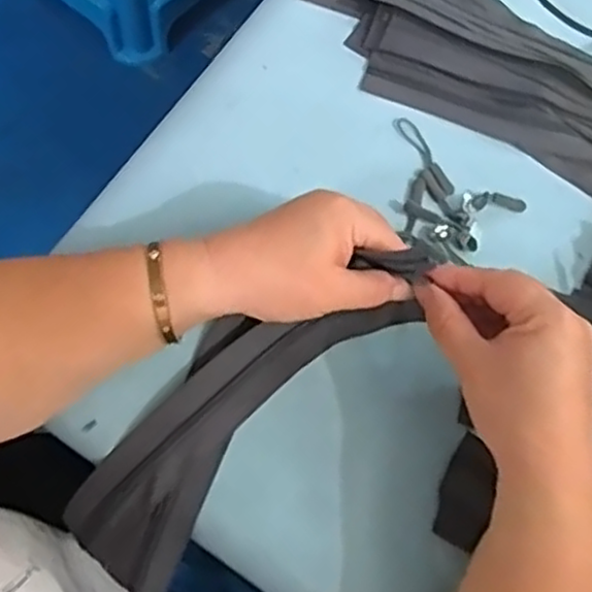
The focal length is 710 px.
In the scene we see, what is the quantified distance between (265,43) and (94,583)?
385 millimetres

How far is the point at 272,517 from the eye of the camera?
1.399ft

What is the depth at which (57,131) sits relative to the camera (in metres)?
1.55

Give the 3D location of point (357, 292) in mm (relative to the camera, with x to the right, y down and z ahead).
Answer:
(33, -5, 397)

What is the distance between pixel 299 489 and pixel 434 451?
0.263ft

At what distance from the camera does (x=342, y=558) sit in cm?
42.2

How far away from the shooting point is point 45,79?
1.48 metres

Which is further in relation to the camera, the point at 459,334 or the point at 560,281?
the point at 560,281

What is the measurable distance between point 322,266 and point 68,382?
0.14 m

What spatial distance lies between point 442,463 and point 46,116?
1360mm

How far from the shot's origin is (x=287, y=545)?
16.67 inches

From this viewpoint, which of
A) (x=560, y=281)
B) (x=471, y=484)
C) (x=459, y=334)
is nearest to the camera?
(x=459, y=334)

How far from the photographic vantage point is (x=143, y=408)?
1.419ft

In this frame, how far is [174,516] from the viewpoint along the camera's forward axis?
42.2 cm

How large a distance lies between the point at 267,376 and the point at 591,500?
181 millimetres

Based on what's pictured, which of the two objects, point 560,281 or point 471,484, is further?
point 560,281

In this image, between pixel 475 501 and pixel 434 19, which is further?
pixel 434 19

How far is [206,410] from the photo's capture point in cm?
43.1

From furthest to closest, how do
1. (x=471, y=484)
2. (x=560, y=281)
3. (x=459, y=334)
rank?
(x=560, y=281)
(x=471, y=484)
(x=459, y=334)

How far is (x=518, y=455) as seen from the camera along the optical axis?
362mm

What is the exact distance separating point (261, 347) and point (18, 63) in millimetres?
1274

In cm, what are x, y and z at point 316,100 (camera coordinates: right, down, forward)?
(1.4, -14.4, 50.1)

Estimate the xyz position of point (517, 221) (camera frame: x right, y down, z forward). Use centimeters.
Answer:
(15.0, -5.4, 48.5)
